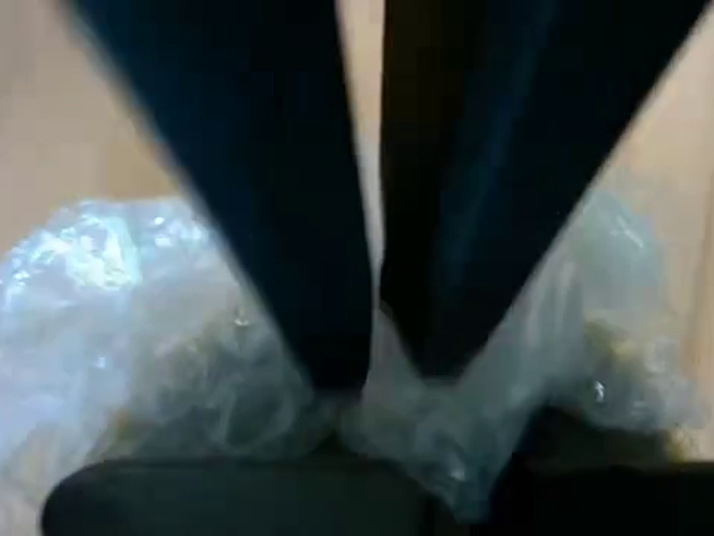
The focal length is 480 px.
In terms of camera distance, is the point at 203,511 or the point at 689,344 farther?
the point at 689,344

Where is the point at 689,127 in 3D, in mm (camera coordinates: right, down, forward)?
(136, -57, 185)

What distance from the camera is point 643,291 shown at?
0.18m

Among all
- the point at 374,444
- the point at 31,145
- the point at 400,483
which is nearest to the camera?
the point at 400,483

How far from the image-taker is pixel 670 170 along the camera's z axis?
0.603ft

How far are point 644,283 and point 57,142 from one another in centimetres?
21.6

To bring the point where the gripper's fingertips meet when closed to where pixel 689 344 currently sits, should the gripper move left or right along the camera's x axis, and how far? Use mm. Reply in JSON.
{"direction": "right", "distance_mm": 116}

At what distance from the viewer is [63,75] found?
0.16 meters

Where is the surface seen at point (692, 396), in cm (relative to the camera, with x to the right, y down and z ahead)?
(13.6, 5.2, 18.3)

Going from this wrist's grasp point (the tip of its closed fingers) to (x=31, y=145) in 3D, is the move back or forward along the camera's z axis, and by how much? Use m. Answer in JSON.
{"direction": "forward", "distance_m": 0.054}

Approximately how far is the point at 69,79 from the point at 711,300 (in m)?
0.25

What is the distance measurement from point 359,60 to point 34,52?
10.4cm

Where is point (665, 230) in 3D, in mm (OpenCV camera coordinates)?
(124, -15, 183)

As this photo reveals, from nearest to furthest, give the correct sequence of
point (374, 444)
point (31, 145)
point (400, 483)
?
point (400, 483) < point (374, 444) < point (31, 145)

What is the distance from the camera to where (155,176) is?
0.17 metres

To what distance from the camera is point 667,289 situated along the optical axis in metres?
0.18

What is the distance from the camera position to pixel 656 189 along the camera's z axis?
0.18 m

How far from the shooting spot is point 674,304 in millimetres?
183

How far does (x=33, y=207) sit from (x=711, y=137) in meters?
0.25

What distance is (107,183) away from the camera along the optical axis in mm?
164

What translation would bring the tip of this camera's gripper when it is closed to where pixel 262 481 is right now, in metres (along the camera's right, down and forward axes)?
(-0.026, -0.005, -0.073)

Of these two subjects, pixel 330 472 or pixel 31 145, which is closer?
pixel 330 472

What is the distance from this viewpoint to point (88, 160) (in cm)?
16.4

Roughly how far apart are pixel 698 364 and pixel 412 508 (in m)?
0.20

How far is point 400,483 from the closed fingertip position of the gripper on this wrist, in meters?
0.08
